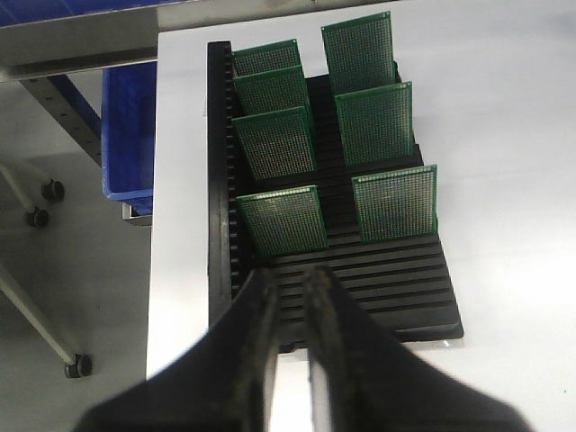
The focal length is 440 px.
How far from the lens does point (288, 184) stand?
40.5cm

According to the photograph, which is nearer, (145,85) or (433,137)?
(433,137)

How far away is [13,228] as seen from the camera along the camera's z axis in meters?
1.317

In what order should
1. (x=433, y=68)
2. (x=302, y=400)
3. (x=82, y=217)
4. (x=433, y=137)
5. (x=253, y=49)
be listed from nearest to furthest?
(x=302, y=400)
(x=253, y=49)
(x=433, y=137)
(x=433, y=68)
(x=82, y=217)

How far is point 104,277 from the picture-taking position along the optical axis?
122.7cm

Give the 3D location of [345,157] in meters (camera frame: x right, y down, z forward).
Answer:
(0.051, -0.034, 0.397)

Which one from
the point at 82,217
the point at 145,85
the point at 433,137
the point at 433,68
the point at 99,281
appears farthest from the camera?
the point at 82,217

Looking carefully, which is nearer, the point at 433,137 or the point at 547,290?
the point at 547,290

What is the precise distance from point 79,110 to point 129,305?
1.833ft

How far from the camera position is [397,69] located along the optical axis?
1.443 ft

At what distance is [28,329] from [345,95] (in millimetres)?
1203

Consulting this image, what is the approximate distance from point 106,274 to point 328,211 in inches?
40.20

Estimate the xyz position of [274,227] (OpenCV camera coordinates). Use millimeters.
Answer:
(-11, 25, 350)

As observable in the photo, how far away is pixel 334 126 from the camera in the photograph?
422mm

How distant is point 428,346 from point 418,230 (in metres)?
0.093

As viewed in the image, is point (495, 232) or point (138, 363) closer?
point (495, 232)

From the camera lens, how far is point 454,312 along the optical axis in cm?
33.5

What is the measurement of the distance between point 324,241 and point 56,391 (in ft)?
3.520

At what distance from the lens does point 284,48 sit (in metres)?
0.388

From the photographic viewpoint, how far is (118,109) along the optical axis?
975 mm

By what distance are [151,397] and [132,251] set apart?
1.271 m

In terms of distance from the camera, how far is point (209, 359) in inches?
2.87

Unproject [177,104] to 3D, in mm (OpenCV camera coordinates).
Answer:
(-121, -100, 484)
